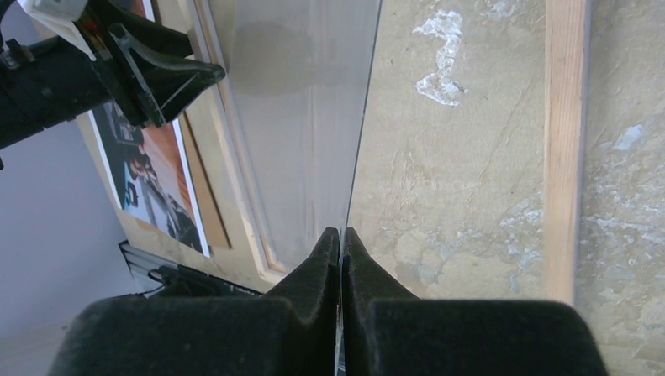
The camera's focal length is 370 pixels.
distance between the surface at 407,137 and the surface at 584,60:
12.0 cm
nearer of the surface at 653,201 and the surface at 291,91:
the surface at 653,201
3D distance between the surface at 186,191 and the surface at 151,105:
23.7 cm
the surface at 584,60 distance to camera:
19.2 cm
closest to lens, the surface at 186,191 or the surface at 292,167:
the surface at 292,167
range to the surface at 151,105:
31.5 cm
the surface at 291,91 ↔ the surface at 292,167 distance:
7.8 cm
